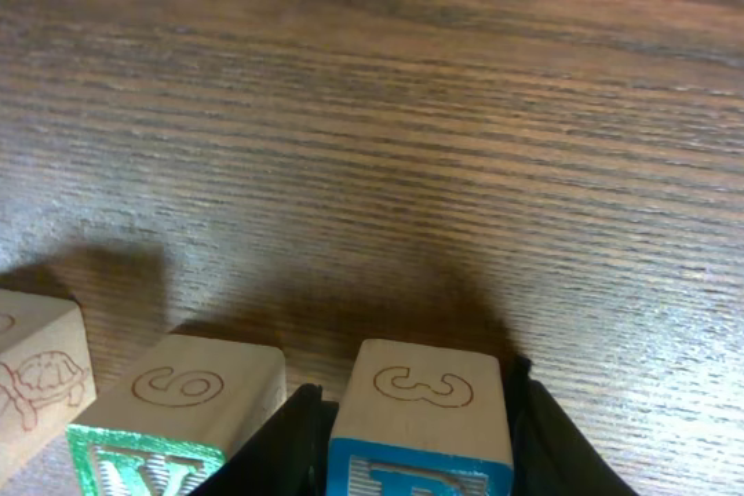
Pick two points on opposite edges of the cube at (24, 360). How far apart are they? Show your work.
Actual size ≈ 3.8 cm
Endpoints: (24, 294), (24, 463)
Apparent size = 463 - 294 = 169 px
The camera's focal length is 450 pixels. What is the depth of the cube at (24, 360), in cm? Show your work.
Depth = focal length * actual size / apparent size = 450 * 3.8 / 169 = 10.1 cm
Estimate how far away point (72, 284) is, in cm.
10.6
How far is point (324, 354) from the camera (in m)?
0.103
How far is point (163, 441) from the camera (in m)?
0.078
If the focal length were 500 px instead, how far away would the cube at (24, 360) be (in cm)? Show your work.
Depth = focal length * actual size / apparent size = 500 * 3.8 / 169 = 11.2 cm
